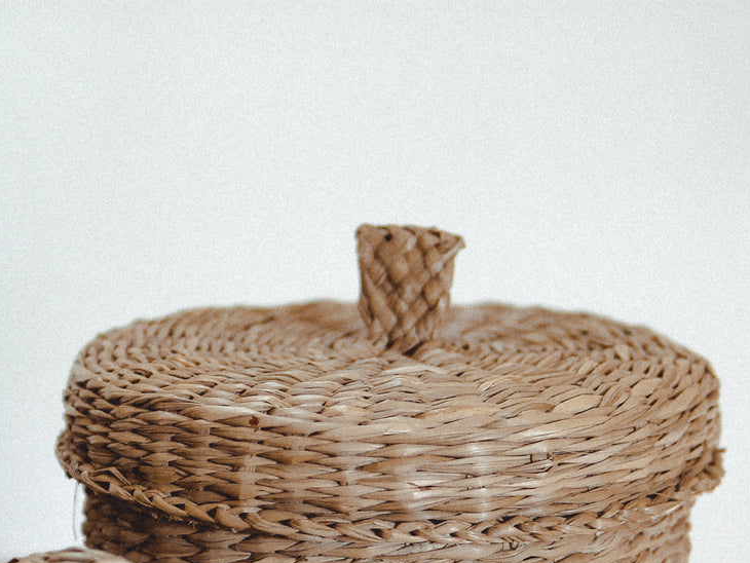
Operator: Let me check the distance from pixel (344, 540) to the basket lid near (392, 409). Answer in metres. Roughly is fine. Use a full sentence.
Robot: The direct distance between pixel (344, 540) and the basket lid near (392, 409) works out to 0.04 metres.
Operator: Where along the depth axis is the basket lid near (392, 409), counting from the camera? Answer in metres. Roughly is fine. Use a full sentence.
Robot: From where the picture was taken, the basket lid near (392, 409) is about 0.50 metres away.
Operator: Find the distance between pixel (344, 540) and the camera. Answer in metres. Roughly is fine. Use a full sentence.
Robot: Pixel (344, 540) appears at a camera distance of 0.50 metres.
